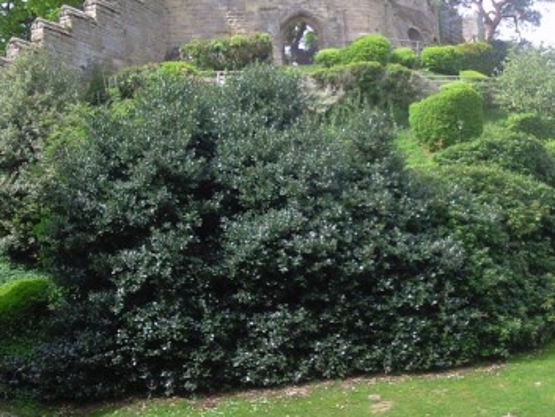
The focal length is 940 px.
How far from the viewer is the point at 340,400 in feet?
50.3

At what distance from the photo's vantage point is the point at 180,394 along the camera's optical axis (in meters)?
16.3

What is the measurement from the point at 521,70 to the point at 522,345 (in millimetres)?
16098

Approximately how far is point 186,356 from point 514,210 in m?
7.42

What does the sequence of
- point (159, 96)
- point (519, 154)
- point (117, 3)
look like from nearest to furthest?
point (159, 96), point (519, 154), point (117, 3)

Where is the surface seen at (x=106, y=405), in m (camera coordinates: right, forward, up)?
(-2.91, 16.22, -3.33)

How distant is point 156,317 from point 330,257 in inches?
128

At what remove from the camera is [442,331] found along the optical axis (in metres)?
16.9

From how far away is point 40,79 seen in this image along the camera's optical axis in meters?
23.0

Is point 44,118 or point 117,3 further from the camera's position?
point 117,3

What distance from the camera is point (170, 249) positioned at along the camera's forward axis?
1673 cm

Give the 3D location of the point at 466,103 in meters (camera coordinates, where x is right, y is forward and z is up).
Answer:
(5.40, 26.96, 3.02)

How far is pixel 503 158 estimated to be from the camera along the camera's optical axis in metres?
23.2

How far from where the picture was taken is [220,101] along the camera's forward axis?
1961 cm

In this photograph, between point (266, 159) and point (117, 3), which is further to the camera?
point (117, 3)

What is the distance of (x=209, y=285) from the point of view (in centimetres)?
1696

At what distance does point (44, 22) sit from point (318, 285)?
13982 mm

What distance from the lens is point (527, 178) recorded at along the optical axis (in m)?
21.0

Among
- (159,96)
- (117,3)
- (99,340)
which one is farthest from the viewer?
(117,3)

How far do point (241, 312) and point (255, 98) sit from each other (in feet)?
17.0

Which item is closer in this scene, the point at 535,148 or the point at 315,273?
the point at 315,273

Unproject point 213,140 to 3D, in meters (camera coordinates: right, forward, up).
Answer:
(-1.29, 18.80, 1.35)

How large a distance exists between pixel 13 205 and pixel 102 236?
431 cm
